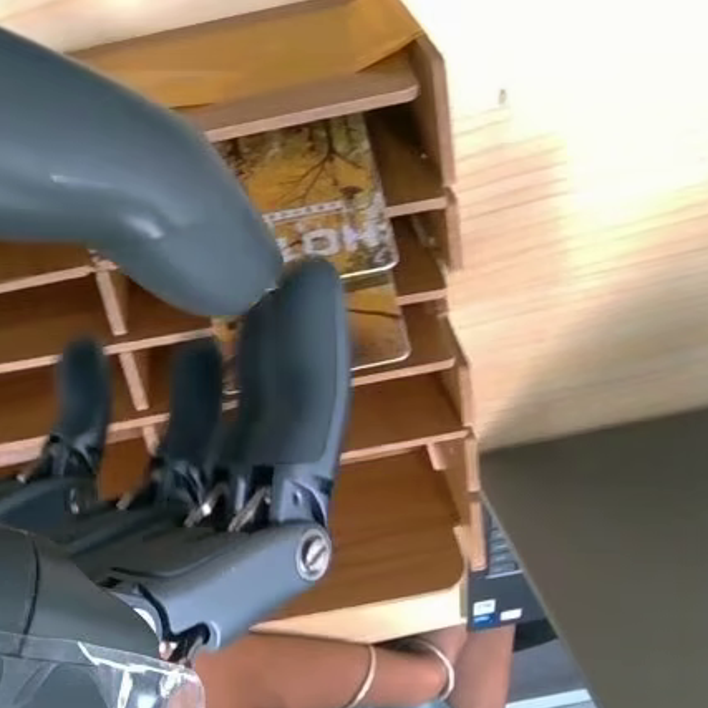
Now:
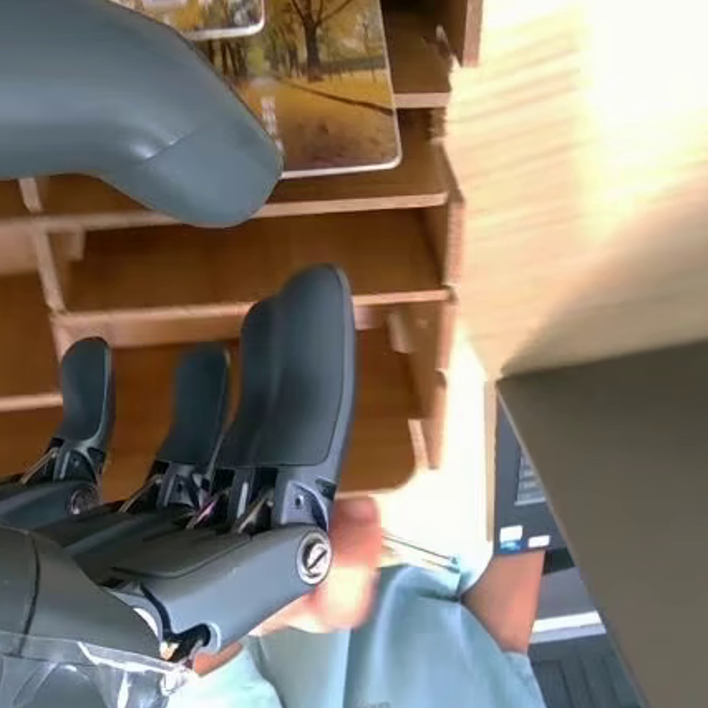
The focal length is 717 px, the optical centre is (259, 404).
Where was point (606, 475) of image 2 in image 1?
[575, 540]
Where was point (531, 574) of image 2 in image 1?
[502, 652]
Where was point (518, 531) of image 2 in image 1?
[490, 605]
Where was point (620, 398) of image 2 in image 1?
[583, 471]
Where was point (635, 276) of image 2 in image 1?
[589, 360]
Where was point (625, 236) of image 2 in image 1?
[578, 326]
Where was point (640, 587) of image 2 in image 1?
[614, 642]
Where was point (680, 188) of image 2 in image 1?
[623, 284]
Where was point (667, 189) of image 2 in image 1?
[612, 286]
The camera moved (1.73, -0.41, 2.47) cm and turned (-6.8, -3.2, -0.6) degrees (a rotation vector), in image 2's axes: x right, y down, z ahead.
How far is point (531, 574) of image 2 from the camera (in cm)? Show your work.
Same point in image 1: (502, 652)
Lens distortion: small
Without the rotation = (502, 652) rotated by (6.8, 3.2, 0.6) degrees = (536, 567)
Shift in y = 567 − 574 = -7 px, too small to triangulate
Estimated depth ≈ 75.7 cm
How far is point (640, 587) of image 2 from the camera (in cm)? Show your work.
Same point in image 1: (614, 642)
Lens distortion: small
Without the rotation = (614, 642) rotated by (6.8, 3.2, 0.6) degrees = (651, 560)
Shift in y = 560 − 587 = -27 px
Pixels from centre = 560 − 404 = 156 px
Depth = (focal length × move down − pixels from centre × move ahead) / shift = (717 × (-0.41) − 156 × 2.47) / (-27) = (-293.97 − 385.32) / (-27) = -679.29 / (-27) = 25.2 cm
